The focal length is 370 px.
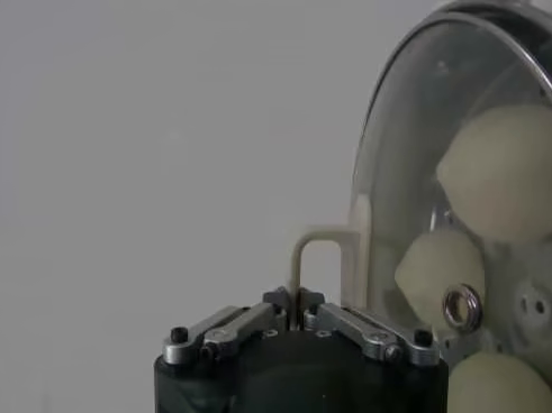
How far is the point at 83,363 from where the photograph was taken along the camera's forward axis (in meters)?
0.513

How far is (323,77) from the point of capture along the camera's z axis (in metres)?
0.522

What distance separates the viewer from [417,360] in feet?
0.483

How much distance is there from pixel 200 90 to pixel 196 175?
0.118m

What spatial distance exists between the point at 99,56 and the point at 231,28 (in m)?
0.185

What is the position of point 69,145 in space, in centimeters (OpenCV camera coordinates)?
(-28.5, -8.4, 50.3)

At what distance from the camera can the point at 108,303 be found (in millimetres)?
513

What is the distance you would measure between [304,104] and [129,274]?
34.1cm

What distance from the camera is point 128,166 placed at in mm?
509

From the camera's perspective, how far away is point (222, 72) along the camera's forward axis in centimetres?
51.3

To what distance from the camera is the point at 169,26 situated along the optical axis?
0.507 m

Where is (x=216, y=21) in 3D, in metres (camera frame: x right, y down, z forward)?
(-0.083, -0.256, 0.511)

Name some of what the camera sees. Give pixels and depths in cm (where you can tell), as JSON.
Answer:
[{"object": "white handle", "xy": [319, 258], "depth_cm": 52.7}, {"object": "steamed baozi", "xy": [510, 170]}, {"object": "round glass lid", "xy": [471, 170]}]

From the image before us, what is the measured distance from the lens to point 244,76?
0.515 meters

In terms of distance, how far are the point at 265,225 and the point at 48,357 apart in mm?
358
